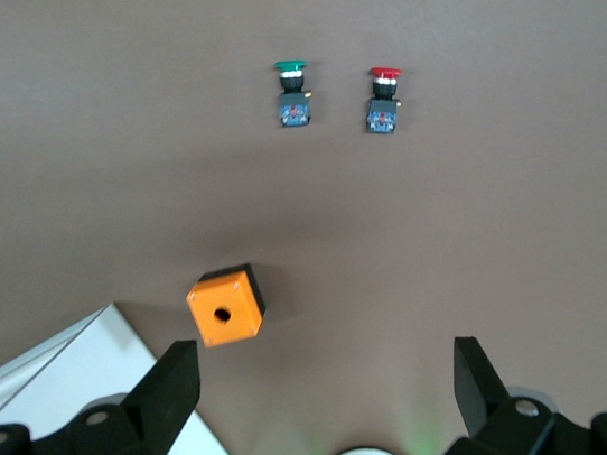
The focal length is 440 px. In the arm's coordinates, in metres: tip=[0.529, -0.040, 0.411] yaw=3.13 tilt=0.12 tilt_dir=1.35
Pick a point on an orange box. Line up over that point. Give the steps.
Orange box: at (226, 304)
Spot straight below the gripper: (351, 159)
Offset right in the image ≈ -0.160 m
Offset up in the image ≈ -0.176 m
Image right, in the arm's axes = (cos(yaw), sin(yaw)) = (cos(3.13), sin(3.13)) = (-1.000, 0.012)
Image up, in the arm's axes = (-sin(yaw), cos(yaw)) = (-0.012, -1.000)
Move = offset right × image right + offset up × image up = -0.160 × (-1.000, 0.012) + (-0.176) × (-0.012, -1.000) = (0.162, 0.174) m
Goal = tip + move = (0.529, -0.040) + (0.162, 0.174) = (0.691, 0.134) m
Length of the move = √(0.162² + 0.174²) = 0.238 m
Already lined up (within 0.02 m)? 0.238 ≥ 0.02, so no
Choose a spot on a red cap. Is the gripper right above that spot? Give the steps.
Red cap: at (389, 73)
Spot straight below the gripper: (351, 159)
Offset right in the image ≈ 0.047 m
Offset up in the image ≈ 0.110 m
Image right, in the arm's axes = (cos(yaw), sin(yaw)) = (cos(3.13), sin(3.13)) = (-1.000, 0.012)
Image up, in the arm's axes = (-sin(yaw), cos(yaw)) = (-0.012, -1.000)
Move = offset right × image right + offset up × image up = 0.047 × (-1.000, 0.012) + 0.110 × (-0.012, -1.000) = (-0.048, -0.109) m
Goal = tip + move = (0.529, -0.040) + (-0.048, -0.109) = (0.481, -0.149) m
Length of the move = √((-0.048)² + (-0.109)²) = 0.119 m
Lined up (within 0.02 m)? 0.119 ≥ 0.02, so no
